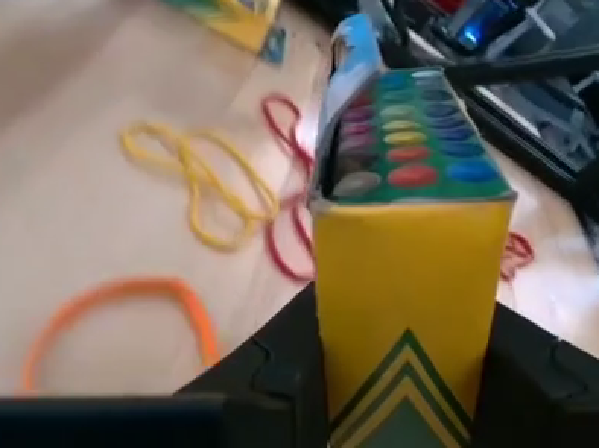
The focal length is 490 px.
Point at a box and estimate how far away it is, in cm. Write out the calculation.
Position in the image: (411, 196)
Endpoints: (315, 246), (497, 274)
Size in pixels = √((497 - 315)² + (274 - 246)²) = 184 px
Actual size ≈ 2.5 cm
Depth = focal length · actual size / size in pixels = 490 · 2.5 / 184 = 6.7 cm
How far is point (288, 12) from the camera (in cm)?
43.6
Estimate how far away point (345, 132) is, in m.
0.084
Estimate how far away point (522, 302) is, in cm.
34.8
